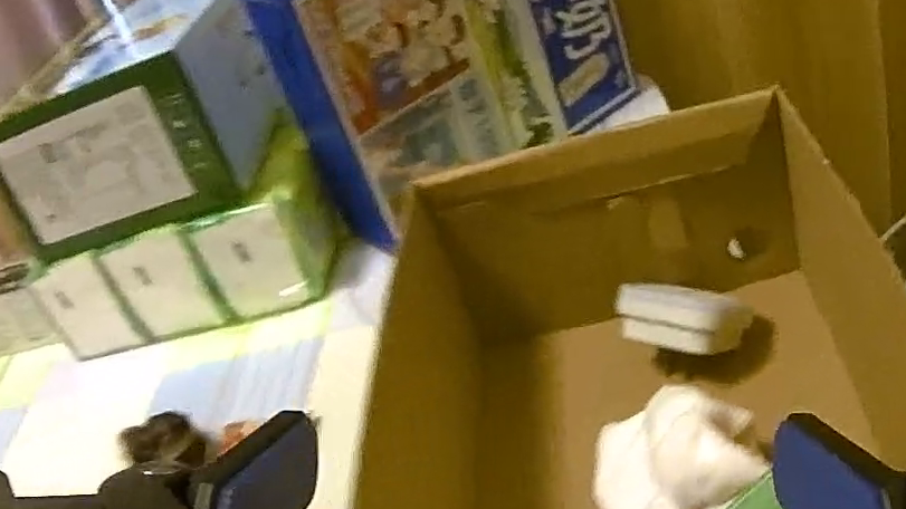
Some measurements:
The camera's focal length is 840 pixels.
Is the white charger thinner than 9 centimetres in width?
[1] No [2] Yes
[2] Yes
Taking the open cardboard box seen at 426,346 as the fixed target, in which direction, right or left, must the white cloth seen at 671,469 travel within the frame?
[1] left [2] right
[1] left
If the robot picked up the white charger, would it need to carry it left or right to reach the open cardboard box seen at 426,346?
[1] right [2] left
[2] left
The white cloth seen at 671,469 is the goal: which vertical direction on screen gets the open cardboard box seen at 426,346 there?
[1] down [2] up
[1] down
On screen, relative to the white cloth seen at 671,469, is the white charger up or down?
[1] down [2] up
[2] up
